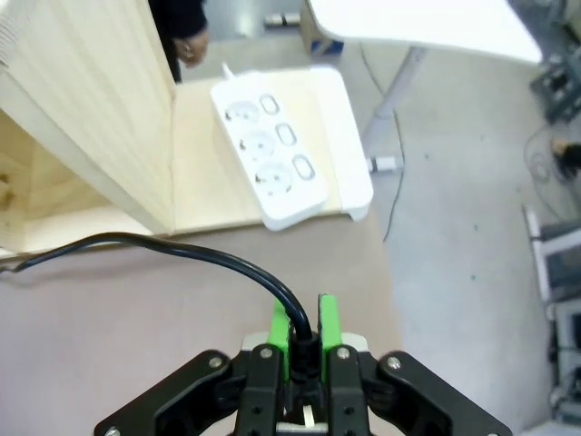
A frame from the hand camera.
Prompt: How far is the white oblong power strip @ (273,154) from me, looking through this camera?
(A) 7.1 inches (B) 43.8 inches (C) 23.8 inches (D) 13.0 inches
Response: D

Prompt: How far is point (537,260) from me, looking through this camera?
(A) 55.2 inches (B) 28.2 inches (C) 14.4 inches
Response: A

Prompt: How far is point (120,259) from me, looking through this camera?
(A) 14.8 inches (B) 5.0 inches (C) 8.6 inches
Response: A

Prompt: How far is point (415,17) from me, looking through this camera?
(A) 7.7 inches (B) 21.8 inches (C) 12.9 inches (D) 36.7 inches
Response: B

Prompt: How far is point (255,174) from me, looking through this camera?
(A) 12.7 inches (B) 20.8 inches (C) 7.7 inches
Response: A

